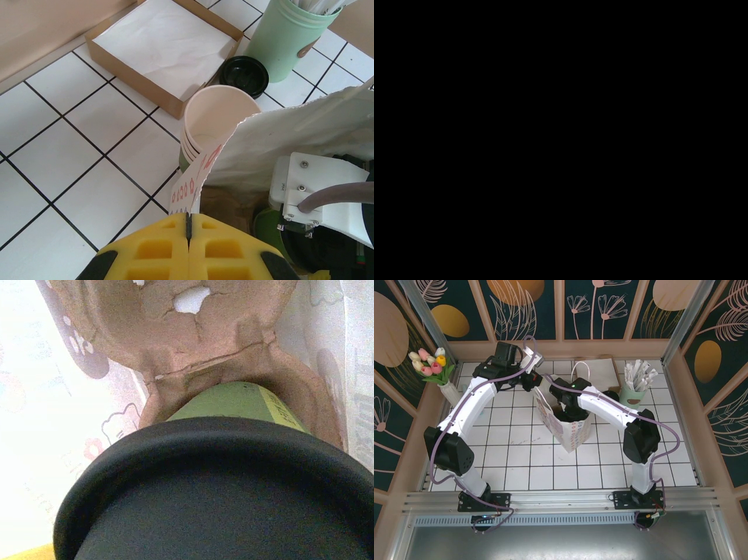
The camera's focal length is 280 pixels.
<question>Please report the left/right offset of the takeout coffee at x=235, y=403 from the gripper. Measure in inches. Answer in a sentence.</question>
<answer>That's 0.2 in right.</answer>
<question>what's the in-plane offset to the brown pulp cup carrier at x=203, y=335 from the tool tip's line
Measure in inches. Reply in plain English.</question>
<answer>0.4 in left and 2.2 in up to line up with the brown pulp cup carrier at x=203, y=335.</answer>
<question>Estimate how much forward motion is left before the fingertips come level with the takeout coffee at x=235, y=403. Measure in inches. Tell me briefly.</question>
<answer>The takeout coffee at x=235, y=403: 1.4 in.</answer>
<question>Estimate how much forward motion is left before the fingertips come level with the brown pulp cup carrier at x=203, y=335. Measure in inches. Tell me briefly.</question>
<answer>4.3 in in the pointing direction.</answer>
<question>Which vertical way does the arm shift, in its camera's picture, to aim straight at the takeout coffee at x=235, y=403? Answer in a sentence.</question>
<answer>Shift up, then it points at the takeout coffee at x=235, y=403.</answer>
